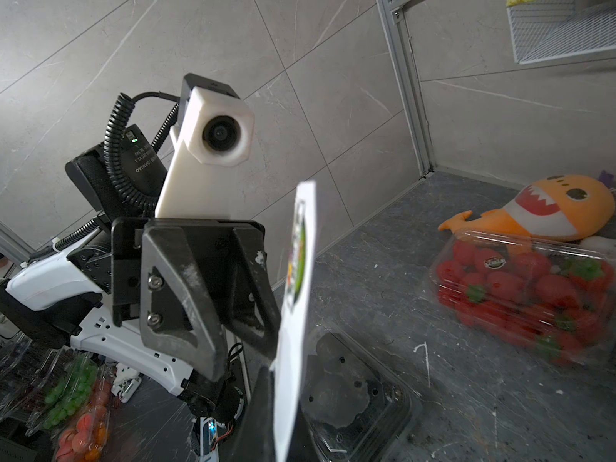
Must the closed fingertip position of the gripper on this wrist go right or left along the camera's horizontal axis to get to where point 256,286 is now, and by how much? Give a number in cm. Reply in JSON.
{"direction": "left", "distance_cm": 1.8}

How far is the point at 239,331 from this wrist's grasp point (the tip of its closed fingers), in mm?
67

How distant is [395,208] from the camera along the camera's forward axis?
764mm

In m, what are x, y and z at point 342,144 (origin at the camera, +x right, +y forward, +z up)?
(0.091, 0.738, 0.225)

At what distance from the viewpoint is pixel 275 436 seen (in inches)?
2.46

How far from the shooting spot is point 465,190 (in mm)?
692

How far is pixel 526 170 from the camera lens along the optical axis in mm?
618

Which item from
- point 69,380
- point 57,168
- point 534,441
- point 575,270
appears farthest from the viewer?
point 69,380

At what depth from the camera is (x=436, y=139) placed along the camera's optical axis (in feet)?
2.606

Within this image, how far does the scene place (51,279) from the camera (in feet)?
0.893

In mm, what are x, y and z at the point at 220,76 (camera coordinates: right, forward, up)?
(-200, 564, 325)

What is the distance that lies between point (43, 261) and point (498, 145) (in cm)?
85.7

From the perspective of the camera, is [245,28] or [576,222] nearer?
[576,222]

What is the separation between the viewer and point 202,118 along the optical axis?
0.424 ft

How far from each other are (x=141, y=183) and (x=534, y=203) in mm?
573

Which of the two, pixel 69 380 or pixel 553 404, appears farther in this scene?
pixel 69 380

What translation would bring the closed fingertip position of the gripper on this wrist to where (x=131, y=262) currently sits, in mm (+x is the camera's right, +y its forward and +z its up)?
(-99, 54, 33)

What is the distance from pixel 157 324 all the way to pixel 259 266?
6.3cm

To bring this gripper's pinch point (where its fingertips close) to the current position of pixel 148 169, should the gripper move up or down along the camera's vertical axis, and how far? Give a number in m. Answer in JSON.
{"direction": "up", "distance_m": 0.097}

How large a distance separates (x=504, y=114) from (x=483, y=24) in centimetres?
16.9

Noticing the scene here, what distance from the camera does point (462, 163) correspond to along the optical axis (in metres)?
0.759

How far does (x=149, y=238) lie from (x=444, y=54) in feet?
2.414

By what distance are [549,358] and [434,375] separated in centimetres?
14.1

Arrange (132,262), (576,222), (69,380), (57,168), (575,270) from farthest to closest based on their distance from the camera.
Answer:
(69,380) > (57,168) > (576,222) > (575,270) > (132,262)

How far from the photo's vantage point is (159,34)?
1.624ft

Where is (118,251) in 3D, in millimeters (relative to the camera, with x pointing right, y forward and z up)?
(-113, 142, -11)

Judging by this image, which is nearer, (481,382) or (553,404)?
(553,404)
